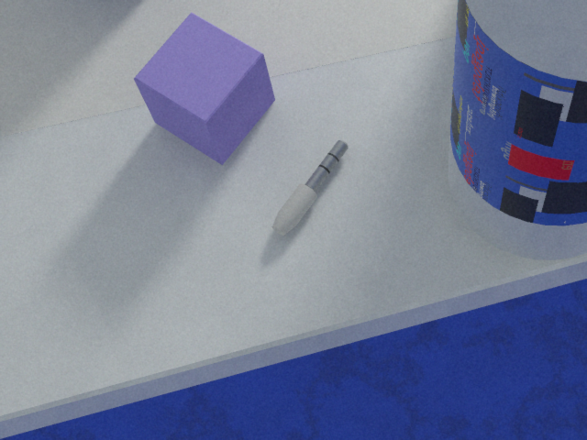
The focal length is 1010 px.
**Out of the plug near (x=307, y=192) and pixel (x=496, y=99), which is closer in?
[A] the plug near (x=307, y=192) [B] pixel (x=496, y=99)**
[B] pixel (x=496, y=99)

**How far does pixel (x=37, y=270) lie from the point of view of this shot?
[A] 103.5 cm [B] 10.7 cm [C] 48.6 cm [D] 22.8 cm**
[C] 48.6 cm

**How far is the block near (x=206, y=87) from where the picture was taken?
[A] 96.0 cm [B] 46.5 cm [C] 22.5 cm**
[B] 46.5 cm

**How far from the camera would you say pixel (x=223, y=46) is?
[A] 8.6 cm [B] 26.8 cm [C] 47.3 cm [D] 15.2 cm**
[C] 47.3 cm

**Give me the depth of pixel (x=449, y=29).
[A] 51.3 cm [B] 23.9 cm**
[A] 51.3 cm

**What distance separates pixel (x=446, y=94) from the camera?
[A] 26.9 cm [B] 14.5 cm [C] 7.8 cm [D] 49.9 cm**
[D] 49.9 cm

